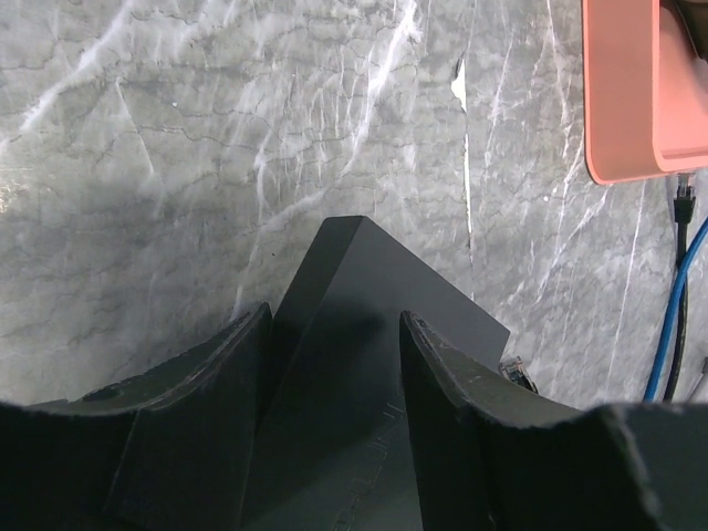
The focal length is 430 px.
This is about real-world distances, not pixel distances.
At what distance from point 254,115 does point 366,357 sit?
9.2 centimetres

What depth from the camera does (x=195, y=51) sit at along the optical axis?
0.445 ft

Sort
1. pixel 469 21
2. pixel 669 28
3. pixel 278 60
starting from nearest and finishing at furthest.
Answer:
pixel 278 60 < pixel 469 21 < pixel 669 28

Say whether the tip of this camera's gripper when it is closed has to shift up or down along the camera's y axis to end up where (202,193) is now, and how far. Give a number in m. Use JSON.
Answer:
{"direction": "up", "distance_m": 0.042}

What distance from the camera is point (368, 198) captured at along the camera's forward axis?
17.8cm

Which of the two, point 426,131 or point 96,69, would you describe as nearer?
point 96,69

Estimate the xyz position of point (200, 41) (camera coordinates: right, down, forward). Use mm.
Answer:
(-48, -72, 136)

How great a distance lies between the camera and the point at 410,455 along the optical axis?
165mm

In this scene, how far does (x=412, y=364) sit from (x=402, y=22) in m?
0.145

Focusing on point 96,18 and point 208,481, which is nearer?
point 208,481

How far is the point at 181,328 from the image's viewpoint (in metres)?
0.139

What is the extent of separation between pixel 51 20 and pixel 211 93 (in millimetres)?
44

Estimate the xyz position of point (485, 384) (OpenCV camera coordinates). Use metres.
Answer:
(0.026, 0.023, 0.084)

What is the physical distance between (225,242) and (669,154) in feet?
1.049

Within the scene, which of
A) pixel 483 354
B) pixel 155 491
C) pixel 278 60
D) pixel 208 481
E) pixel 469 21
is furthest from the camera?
pixel 469 21

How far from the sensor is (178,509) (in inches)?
2.96

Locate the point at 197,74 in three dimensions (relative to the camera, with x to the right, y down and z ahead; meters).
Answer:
(-0.049, -0.062, 0.137)

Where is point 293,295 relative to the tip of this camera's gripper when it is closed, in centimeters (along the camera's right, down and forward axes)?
(-1.5, -0.8, 0.4)

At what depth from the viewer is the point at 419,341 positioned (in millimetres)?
113

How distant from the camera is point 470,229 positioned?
0.709 ft

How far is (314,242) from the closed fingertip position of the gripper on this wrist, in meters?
0.031

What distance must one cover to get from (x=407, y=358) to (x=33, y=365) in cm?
10.4

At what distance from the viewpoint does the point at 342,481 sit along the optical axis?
14.8 cm

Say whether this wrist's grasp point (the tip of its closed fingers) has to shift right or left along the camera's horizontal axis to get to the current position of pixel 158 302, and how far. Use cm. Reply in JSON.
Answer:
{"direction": "left", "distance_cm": 5.4}

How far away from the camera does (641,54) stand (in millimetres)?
244

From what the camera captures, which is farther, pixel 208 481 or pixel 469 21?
pixel 469 21

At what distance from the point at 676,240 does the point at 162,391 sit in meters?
0.434
